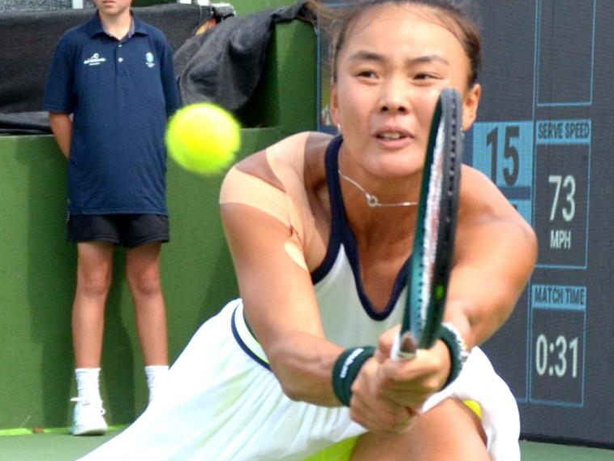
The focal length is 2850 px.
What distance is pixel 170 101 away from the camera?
1174 centimetres

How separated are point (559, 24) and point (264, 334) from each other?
20.5ft

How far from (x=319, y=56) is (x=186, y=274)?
1.17 metres

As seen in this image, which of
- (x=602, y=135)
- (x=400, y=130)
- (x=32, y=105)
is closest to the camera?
(x=400, y=130)

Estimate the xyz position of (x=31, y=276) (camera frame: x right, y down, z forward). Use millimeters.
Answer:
(-1143, 190, 11801)

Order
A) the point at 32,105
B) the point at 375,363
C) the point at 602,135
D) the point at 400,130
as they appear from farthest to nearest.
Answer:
the point at 32,105
the point at 602,135
the point at 400,130
the point at 375,363

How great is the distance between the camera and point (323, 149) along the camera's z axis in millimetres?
5257

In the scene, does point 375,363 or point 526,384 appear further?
point 526,384

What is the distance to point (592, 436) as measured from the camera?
10.6m

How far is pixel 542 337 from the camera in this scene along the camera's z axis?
35.6 ft

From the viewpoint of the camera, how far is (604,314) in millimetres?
10473

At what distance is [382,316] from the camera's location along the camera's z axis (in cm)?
505

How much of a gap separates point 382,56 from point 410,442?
29.8 inches

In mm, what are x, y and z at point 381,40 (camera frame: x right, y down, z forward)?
(125, -318, 4761)

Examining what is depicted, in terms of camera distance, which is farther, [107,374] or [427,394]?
[107,374]

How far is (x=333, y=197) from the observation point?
5.12 meters

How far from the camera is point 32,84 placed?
42.8 ft

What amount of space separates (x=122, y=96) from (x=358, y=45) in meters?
6.66

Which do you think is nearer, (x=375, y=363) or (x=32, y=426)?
(x=375, y=363)

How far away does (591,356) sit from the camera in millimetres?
10568

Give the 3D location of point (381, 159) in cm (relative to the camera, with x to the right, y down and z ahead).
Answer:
(12, -12, 471)

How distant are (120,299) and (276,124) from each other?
45.6 inches

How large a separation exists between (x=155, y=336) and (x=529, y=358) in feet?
5.32
